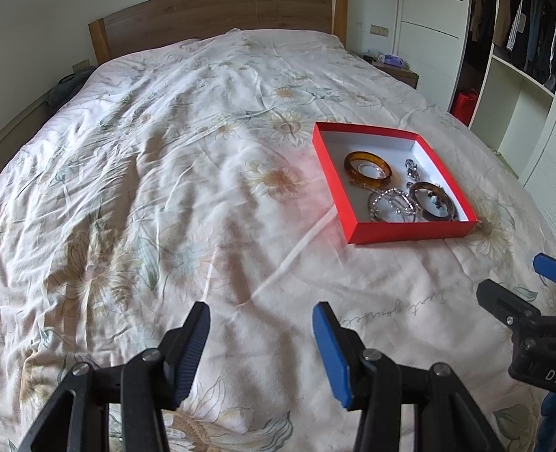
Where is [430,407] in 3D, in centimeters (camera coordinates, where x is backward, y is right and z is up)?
(-5.0, 4.8, -5.4)

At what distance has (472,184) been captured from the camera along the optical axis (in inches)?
13.84

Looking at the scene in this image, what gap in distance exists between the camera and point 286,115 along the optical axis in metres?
0.468

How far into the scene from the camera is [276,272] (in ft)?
0.834

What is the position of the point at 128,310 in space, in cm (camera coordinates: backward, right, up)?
(-21.3, -15.3, -8.5)

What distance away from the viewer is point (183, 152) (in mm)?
388

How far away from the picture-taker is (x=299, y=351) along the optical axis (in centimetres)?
20.0

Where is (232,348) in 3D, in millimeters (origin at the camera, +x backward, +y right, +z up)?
(-193, -38, -105)

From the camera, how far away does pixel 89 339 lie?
181 millimetres

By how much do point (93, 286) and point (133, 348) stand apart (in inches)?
3.72

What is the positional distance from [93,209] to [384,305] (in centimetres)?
38.9

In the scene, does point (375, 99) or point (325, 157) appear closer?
point (325, 157)

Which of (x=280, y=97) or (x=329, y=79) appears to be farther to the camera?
(x=329, y=79)

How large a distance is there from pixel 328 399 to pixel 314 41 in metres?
1.553

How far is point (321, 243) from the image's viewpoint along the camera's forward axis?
276mm

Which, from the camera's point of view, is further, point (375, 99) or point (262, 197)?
point (375, 99)

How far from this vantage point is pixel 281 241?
0.914 feet

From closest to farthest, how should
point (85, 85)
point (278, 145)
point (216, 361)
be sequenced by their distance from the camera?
point (216, 361) → point (278, 145) → point (85, 85)

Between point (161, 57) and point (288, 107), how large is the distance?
1.054 m

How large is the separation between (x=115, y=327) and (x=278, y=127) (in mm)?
406

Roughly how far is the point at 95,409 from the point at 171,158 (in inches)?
15.51

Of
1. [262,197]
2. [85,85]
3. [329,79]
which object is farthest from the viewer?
[85,85]

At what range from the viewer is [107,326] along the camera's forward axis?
0.197 metres
